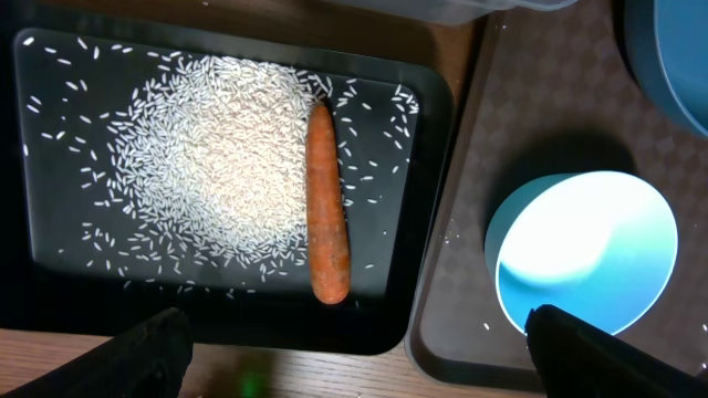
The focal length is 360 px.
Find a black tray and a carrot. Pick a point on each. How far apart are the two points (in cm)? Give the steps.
Black tray: at (70, 300), depth ≈ 24.7 cm
Carrot: at (328, 239), depth ≈ 22.9 cm
Offset in the image plane ≈ 18.7 cm
Depth offset = 24.7 - 22.9 = 1.8 cm
Straight-line distance = sqrt(offset in the image plane^2 + depth offset^2) = sqrt(18.7^2 + 1.8^2) = 18.8 cm
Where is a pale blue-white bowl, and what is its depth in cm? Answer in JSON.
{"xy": [581, 243], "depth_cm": 26.7}
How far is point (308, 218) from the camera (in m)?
0.23
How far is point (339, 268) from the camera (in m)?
0.23
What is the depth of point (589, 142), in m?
0.25
